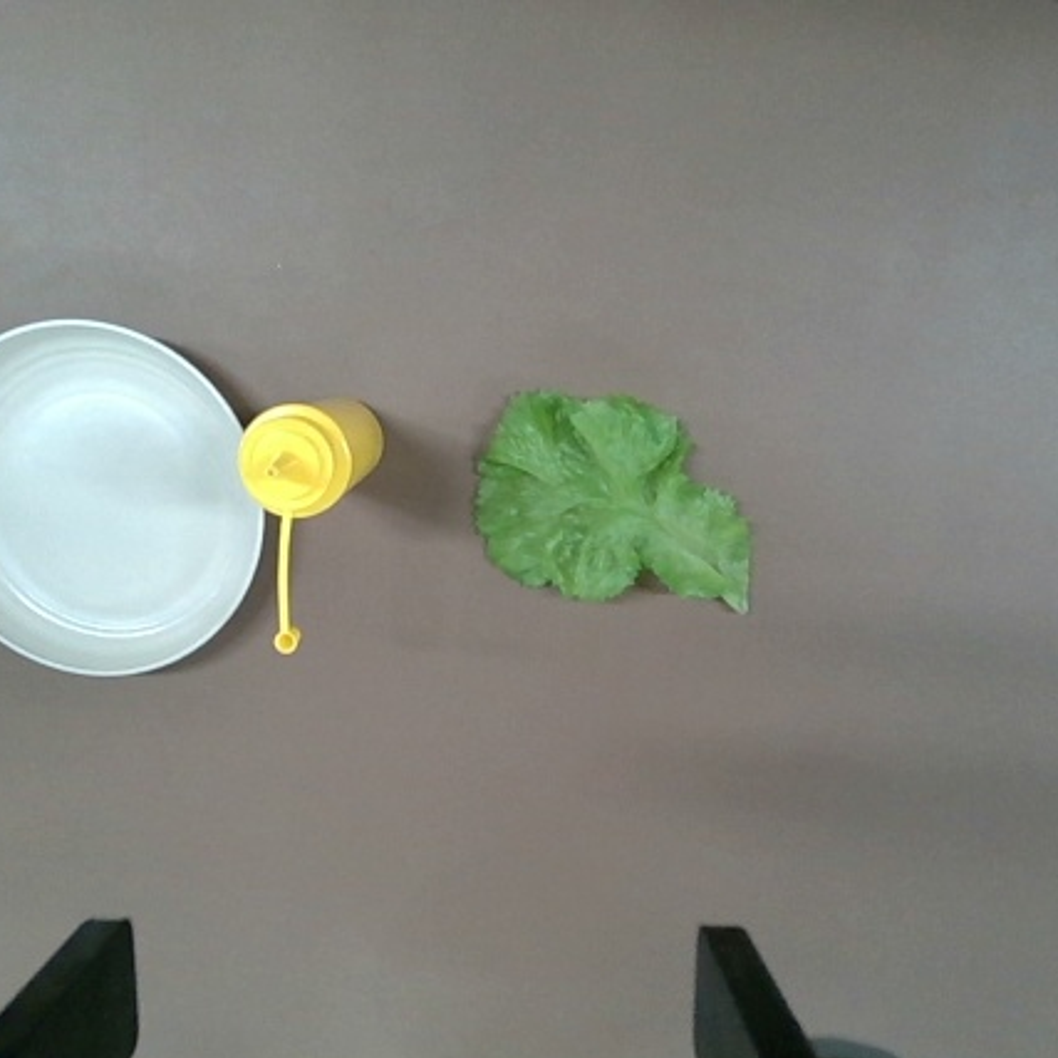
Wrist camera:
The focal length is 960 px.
For the yellow squeeze bottle at pixel column 301, row 452 to reach the location of the green lettuce leaf at pixel column 588, row 501, what distances along the camera's left/right, up/down and forward/back are needed?
Answer:
13.1 centimetres to the right, then 0.6 centimetres down, then 13.8 centimetres forward
With the gripper camera view in mind, would the green lettuce leaf be narrower than 7 centimetres?
Answer:
no
